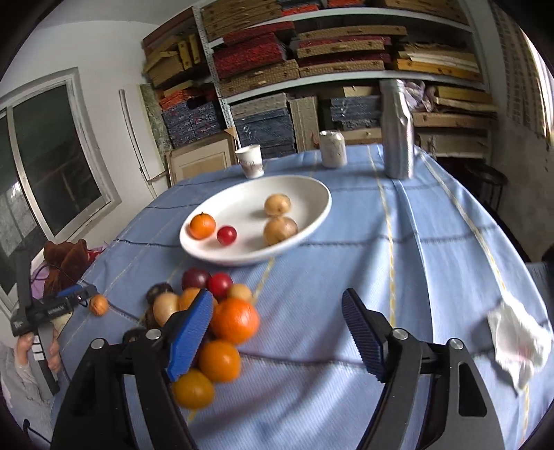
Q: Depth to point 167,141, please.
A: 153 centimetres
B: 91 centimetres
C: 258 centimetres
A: A
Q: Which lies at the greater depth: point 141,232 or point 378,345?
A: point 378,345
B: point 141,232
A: B
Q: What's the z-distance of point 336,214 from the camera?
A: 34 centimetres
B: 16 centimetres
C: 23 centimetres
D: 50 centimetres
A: A
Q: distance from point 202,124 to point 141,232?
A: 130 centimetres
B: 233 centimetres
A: A
